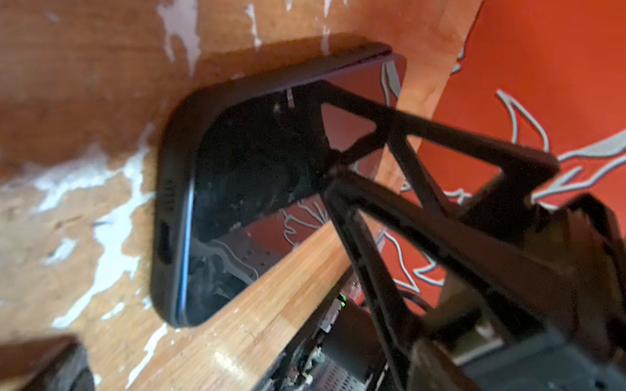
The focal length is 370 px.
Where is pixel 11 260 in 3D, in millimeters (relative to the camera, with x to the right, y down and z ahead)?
(-56, 12, 62)

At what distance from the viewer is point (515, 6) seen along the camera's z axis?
565 millimetres

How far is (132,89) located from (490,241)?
121 millimetres

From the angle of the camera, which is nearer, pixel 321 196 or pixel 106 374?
pixel 106 374

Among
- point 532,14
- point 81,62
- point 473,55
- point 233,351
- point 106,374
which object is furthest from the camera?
point 473,55

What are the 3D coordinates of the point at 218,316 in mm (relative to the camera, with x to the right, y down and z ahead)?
(-43, 50, 167)

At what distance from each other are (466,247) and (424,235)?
1.2 centimetres

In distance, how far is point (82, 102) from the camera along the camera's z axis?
0.06 metres

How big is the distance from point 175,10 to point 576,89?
2.085 ft

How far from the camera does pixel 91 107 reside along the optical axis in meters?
0.06

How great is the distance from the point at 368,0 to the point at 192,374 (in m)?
0.17

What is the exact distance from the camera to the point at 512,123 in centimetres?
61.1

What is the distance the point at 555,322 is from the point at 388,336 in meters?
0.06

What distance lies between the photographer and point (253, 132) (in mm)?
102

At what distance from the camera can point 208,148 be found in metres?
0.09

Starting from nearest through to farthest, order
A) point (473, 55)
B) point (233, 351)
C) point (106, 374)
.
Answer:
point (106, 374)
point (233, 351)
point (473, 55)

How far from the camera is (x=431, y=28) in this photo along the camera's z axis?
0.30m

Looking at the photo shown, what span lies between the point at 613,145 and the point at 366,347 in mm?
429

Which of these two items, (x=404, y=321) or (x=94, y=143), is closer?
(x=94, y=143)

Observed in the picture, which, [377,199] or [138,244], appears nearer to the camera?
[138,244]

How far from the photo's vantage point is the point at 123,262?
92 millimetres

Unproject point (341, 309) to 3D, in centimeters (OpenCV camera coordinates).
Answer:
(2.6, 11.4, 43.5)

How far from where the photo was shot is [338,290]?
1.445 feet
